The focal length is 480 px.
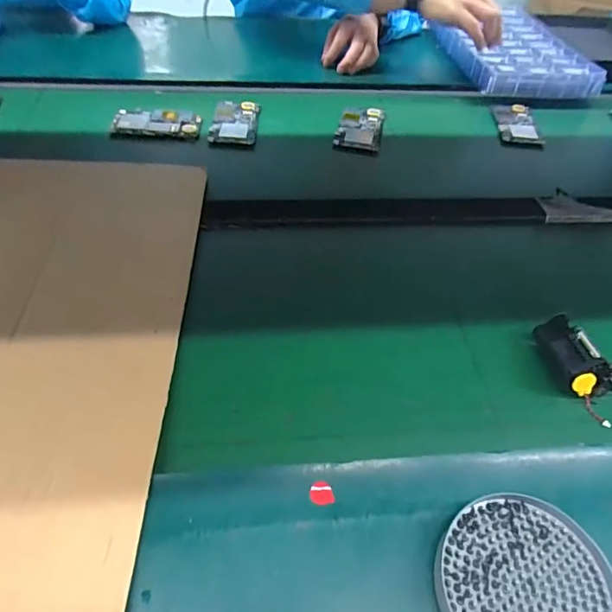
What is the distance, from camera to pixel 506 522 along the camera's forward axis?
0.34m

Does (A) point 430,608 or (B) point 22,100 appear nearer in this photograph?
(A) point 430,608

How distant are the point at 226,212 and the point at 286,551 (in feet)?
1.26

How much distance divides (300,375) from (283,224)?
23.3 cm

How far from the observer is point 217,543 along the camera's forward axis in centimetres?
33.2

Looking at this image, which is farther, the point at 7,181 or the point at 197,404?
the point at 7,181

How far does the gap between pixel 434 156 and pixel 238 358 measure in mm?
470

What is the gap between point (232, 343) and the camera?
46.1 centimetres

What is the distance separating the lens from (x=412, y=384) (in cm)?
45.4

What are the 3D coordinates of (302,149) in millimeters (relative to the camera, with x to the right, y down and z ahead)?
(-6, -227, 698)

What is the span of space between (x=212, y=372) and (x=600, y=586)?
0.33 m

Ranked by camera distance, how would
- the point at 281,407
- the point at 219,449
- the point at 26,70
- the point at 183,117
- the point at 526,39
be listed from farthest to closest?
the point at 526,39
the point at 26,70
the point at 183,117
the point at 281,407
the point at 219,449

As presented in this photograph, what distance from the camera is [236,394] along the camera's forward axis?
42.7 centimetres

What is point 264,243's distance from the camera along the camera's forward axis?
58.7 centimetres

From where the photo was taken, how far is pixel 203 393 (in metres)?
0.42

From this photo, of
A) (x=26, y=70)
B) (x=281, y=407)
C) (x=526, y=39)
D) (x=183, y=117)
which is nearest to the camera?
(x=281, y=407)

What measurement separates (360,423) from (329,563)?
0.406 ft

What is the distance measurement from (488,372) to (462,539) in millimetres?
165

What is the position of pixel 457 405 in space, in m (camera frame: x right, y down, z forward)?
(0.137, 0.090, 0.433)

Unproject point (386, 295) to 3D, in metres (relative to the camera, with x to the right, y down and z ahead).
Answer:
(0.100, -0.013, 0.593)

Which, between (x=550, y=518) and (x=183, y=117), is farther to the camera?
(x=183, y=117)

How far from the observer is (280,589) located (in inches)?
12.58

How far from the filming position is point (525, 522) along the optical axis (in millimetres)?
342
